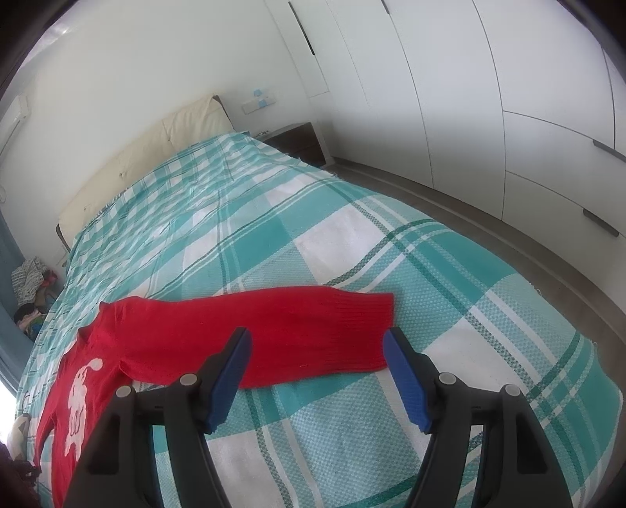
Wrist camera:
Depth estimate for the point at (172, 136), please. 1.195 m.
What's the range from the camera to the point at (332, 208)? Looks like 0.275 m.
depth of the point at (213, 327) 0.224 m, roughly.
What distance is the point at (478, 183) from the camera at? I'd estimate 0.736 m.
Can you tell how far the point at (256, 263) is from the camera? About 0.274 m.
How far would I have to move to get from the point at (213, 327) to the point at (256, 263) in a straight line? Just about 0.089 m.
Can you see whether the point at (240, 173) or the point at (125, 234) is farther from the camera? I'd go with the point at (125, 234).
